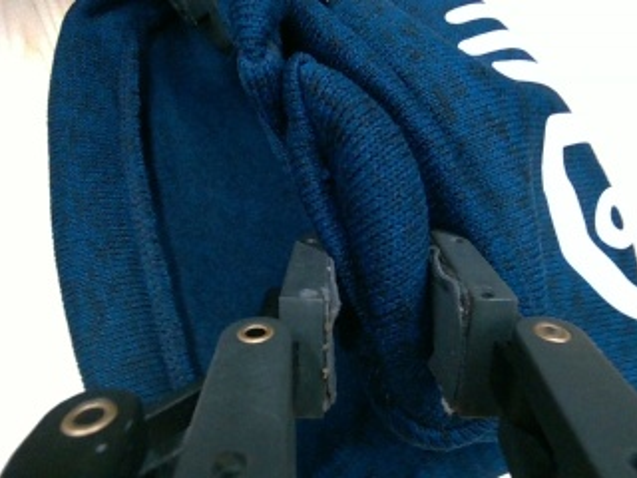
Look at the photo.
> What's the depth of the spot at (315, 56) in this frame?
10.1 cm.
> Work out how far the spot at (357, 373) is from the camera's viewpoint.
The depth is 11.1 cm.
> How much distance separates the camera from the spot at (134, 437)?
It's about 5.9 cm away.
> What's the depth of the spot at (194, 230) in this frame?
Roughly 15.6 cm from the viewpoint.
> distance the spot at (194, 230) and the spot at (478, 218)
I get 10.1 cm.
